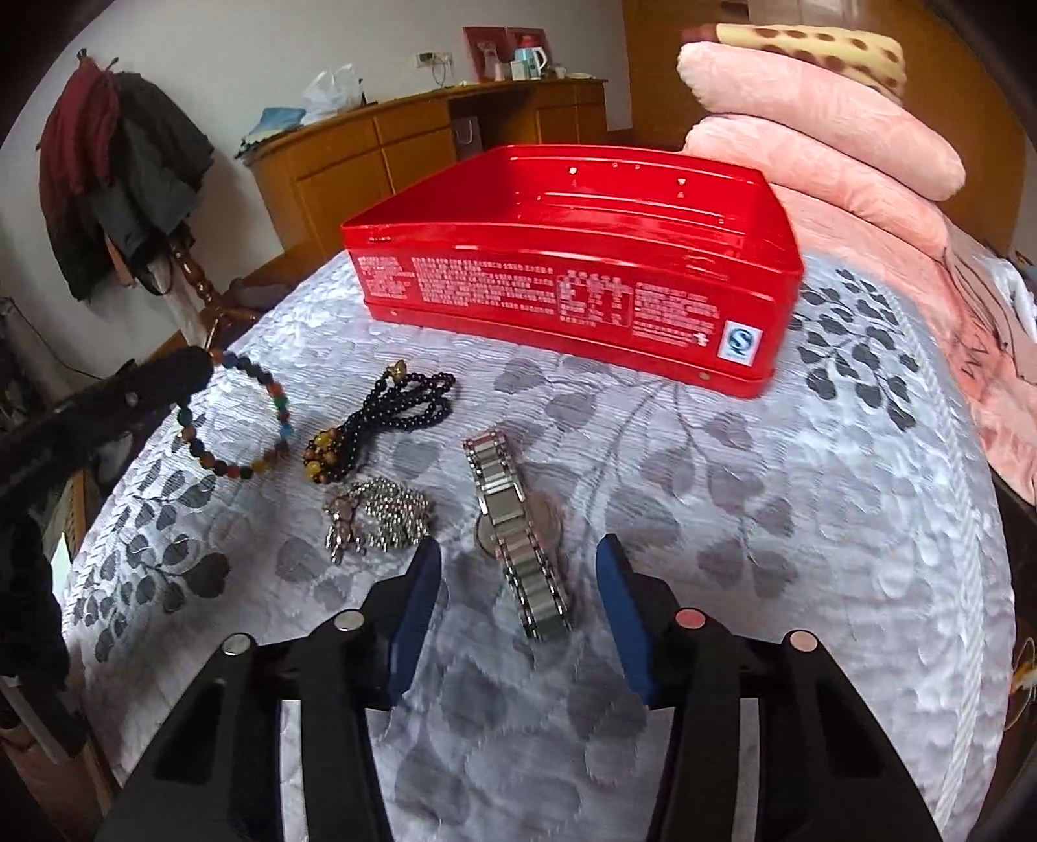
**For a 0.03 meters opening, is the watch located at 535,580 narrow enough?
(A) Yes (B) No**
A

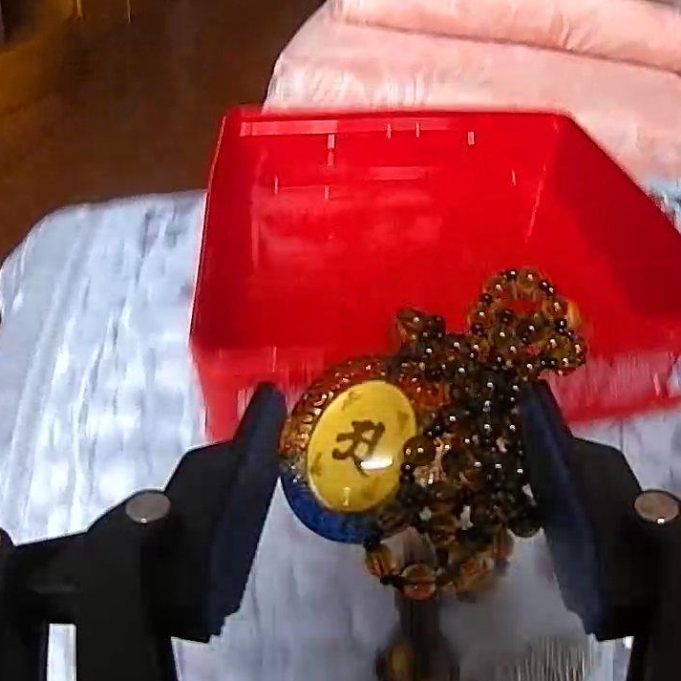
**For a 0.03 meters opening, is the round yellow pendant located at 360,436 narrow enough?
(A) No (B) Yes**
B

